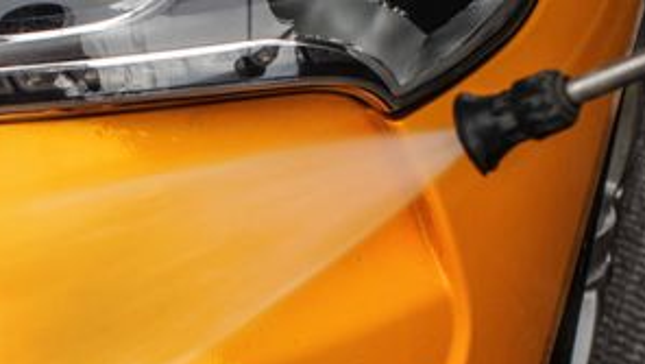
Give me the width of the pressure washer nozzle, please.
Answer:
0.04 meters
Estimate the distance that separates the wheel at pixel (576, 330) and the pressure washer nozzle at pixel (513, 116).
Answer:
0.61 meters
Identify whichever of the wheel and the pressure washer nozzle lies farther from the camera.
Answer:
the wheel
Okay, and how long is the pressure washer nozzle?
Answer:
0.08 meters
